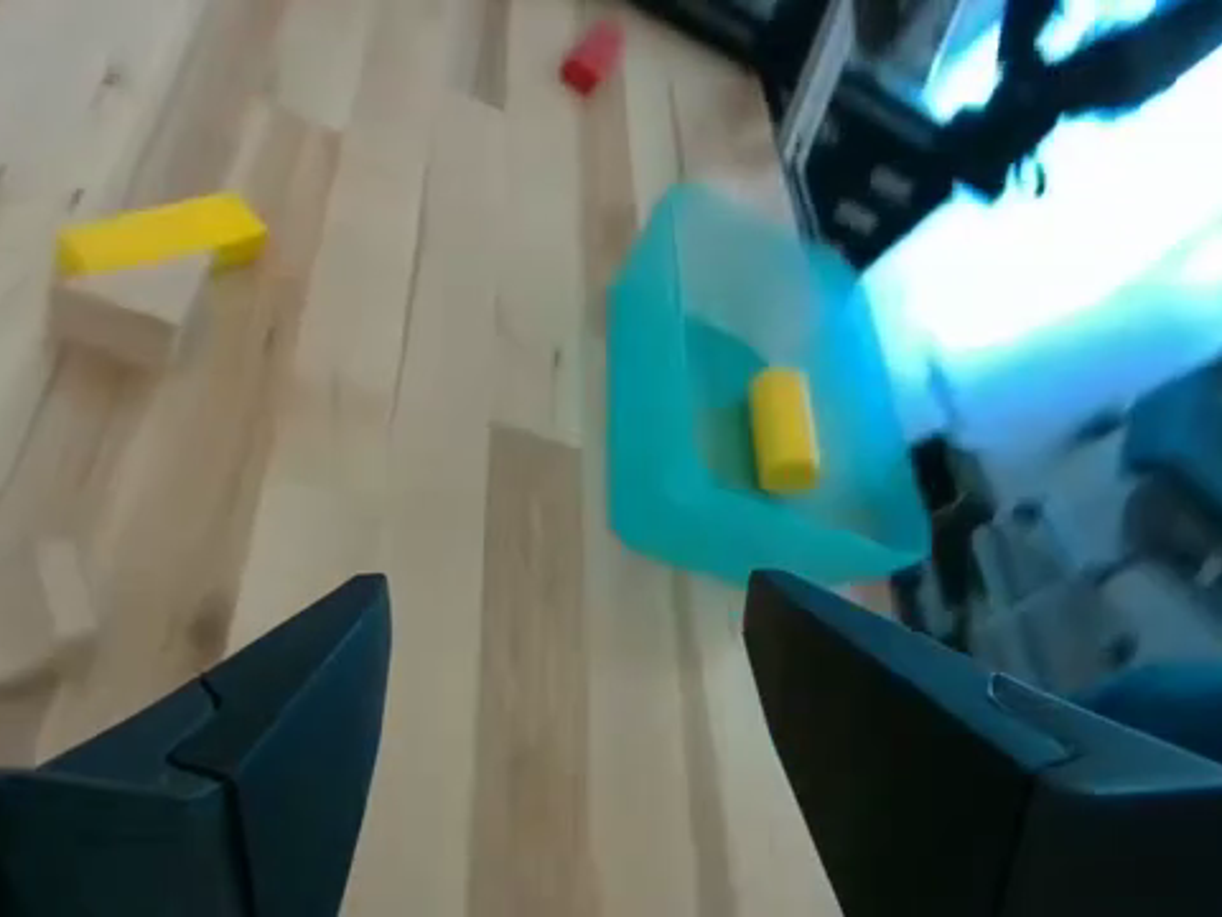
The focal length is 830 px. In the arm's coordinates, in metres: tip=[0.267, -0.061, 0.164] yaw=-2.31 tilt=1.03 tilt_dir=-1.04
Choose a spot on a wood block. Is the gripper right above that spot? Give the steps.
Wood block: pixel (118, 314)
Spot straight below the gripper: (259, 844)
Gap right in the picture ≈ -0.079 m
Gap up in the picture ≈ 0.152 m
Picture right, in the arm's axes = (cos(yaw), sin(yaw)) = (cos(-2.31), sin(-2.31)) = (-0.674, -0.739)
Picture up, in the arm's axes = (-sin(yaw), cos(yaw)) = (0.739, -0.674)
Move = gap right × picture right + gap up × picture up = -0.079 × (-0.674, -0.739) + 0.152 × (0.739, -0.674) = (0.166, -0.044) m
New position = tip + move = (0.267, -0.061) + (0.166, -0.044) = (0.433, -0.105) m
Distance to move = √(0.166² + (-0.044)²) = 0.172 m
Lined up (within 0.02 m)? 0.172 ≥ 0.02, so no
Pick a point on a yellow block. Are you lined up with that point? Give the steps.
Yellow block: pixel (204, 225)
Spot straight below the gripper: (259, 844)
Gap right in the picture ≈ -0.062 m
Gap up in the picture ≈ 0.213 m
Picture right, in the arm's axes = (cos(yaw), sin(yaw)) = (cos(-2.31), sin(-2.31)) = (-0.674, -0.739)
Picture up, in the arm's axes = (-sin(yaw), cos(yaw)) = (0.739, -0.674)
Move = gap right × picture right + gap up × picture up = -0.062 × (-0.674, -0.739) + 0.213 × (0.739, -0.674) = (0.199, -0.098) m
New position = tip + move = (0.267, -0.061) + (0.199, -0.098) = (0.466, -0.159) m
Distance to move = √(0.199² + (-0.098)²) = 0.222 m
Lined up (within 0.02 m)? 0.222 ≥ 0.02, so no
